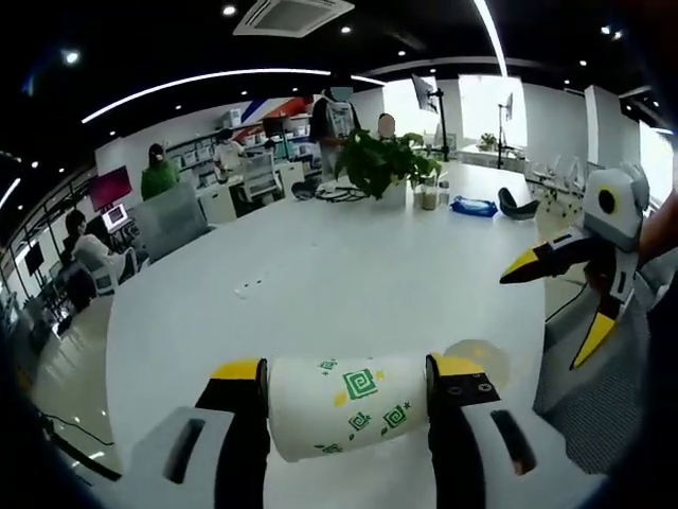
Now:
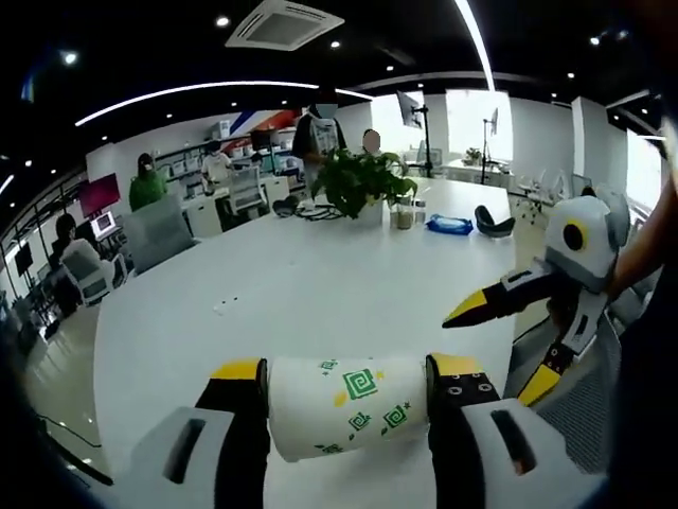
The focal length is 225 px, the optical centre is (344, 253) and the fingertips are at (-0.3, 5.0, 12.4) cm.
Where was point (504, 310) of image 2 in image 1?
[551, 269]
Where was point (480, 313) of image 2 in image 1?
[531, 270]
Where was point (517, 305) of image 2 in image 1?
[562, 266]
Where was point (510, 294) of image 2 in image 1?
[556, 253]
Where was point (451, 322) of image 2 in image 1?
[507, 278]
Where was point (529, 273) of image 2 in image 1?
[570, 236]
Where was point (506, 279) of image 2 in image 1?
[552, 240]
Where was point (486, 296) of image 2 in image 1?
[537, 254]
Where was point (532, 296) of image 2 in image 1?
[574, 258]
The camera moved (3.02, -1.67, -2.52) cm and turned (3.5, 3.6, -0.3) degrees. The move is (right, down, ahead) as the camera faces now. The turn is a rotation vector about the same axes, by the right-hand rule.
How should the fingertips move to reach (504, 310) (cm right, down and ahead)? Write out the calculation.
Match in image 1: (551, 269)
Lens distortion: too large to triangulate
Estimated depth ≈ 16.5 cm
Right of the camera ≈ 14.9 cm
Down from the camera ≈ 5.2 cm
Offset = (right, down, depth) - fingertips = (14.9, 5.2, 16.5) - (-0.3, 5.0, 12.4) = (15.2, 0.2, 4.1) cm
Between the fingers? no
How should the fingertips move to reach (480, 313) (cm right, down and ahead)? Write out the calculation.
Match in image 1: (531, 270)
Lens distortion: too large to triangulate
Estimated depth ≈ 17.5 cm
Right of the camera ≈ 12.6 cm
Down from the camera ≈ 5.5 cm
Offset = (right, down, depth) - fingertips = (12.6, 5.5, 17.5) - (-0.3, 5.0, 12.4) = (12.9, 0.5, 5.1) cm
Between the fingers? no
